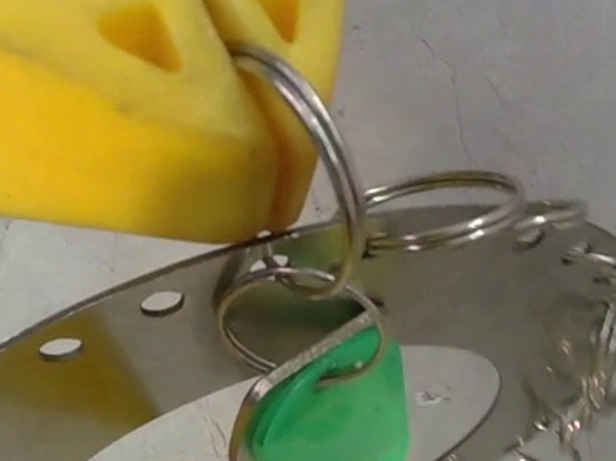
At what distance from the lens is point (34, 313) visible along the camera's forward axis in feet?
0.795

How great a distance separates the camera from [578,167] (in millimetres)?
277

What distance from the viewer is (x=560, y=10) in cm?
33.5

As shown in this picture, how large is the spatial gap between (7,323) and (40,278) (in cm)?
2.1

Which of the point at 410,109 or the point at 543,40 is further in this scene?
the point at 543,40

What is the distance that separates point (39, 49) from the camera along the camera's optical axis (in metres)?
0.047

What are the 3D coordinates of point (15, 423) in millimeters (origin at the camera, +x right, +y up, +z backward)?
(-41, -27, -88)

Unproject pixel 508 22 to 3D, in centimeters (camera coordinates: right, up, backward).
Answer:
(9.9, 10.3, -33.1)

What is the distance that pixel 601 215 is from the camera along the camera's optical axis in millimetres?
262

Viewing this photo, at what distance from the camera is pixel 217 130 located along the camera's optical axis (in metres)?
0.052

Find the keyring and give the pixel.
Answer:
(10, 356)

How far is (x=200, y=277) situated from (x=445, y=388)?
16.0cm

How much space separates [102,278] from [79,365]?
0.173m

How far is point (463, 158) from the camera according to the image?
28.1 centimetres

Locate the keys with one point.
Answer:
(601, 356)

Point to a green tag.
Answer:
(335, 430)

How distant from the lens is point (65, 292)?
248 mm

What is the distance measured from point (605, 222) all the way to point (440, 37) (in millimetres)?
124

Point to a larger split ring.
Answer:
(318, 163)

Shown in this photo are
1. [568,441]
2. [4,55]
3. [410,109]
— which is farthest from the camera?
[410,109]

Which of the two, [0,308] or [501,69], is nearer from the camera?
[0,308]
